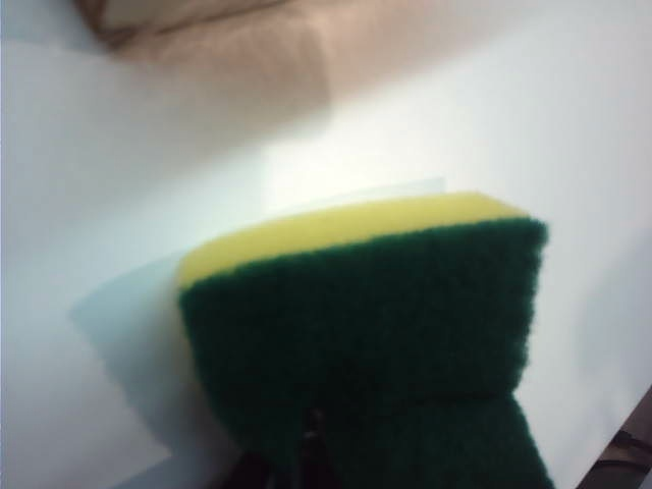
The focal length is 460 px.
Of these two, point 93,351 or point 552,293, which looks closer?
point 93,351

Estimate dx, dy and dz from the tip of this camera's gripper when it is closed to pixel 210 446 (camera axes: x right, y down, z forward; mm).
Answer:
(-18, 5, 5)

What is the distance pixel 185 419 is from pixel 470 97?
11.0 cm

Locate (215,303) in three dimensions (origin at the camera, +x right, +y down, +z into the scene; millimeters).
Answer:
(-21, 10, 80)

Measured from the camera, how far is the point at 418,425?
0.082 metres

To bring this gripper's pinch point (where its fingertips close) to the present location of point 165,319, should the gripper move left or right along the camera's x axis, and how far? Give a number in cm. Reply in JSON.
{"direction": "left", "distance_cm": 2.5}

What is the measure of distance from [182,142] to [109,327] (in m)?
0.039

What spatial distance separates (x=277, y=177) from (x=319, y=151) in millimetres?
13

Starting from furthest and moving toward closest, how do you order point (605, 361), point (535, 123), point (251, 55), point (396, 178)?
point (605, 361) > point (535, 123) > point (396, 178) > point (251, 55)

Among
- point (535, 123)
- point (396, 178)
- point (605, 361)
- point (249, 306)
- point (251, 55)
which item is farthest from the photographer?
point (605, 361)

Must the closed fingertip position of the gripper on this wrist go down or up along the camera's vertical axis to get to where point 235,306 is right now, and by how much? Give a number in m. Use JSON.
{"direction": "up", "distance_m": 0.028}

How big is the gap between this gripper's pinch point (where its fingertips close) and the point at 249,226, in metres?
0.044

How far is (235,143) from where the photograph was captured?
0.327ft

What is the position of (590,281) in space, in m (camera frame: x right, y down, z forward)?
(0.089, 0.013, 0.162)

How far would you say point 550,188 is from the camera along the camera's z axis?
0.492 feet

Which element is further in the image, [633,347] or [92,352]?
[633,347]

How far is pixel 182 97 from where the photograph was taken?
9.4 cm

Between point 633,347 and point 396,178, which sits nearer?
point 396,178

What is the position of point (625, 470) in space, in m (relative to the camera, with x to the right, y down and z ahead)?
(0.108, 0.083, 0.171)

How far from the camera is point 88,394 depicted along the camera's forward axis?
88 millimetres

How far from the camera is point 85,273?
87 mm

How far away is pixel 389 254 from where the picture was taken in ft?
0.271

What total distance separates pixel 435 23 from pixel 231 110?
2.48 inches

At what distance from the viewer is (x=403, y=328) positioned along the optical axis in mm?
82

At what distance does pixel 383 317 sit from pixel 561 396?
4.31 inches

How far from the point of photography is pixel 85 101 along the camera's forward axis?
8.6 cm

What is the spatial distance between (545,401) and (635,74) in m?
0.123
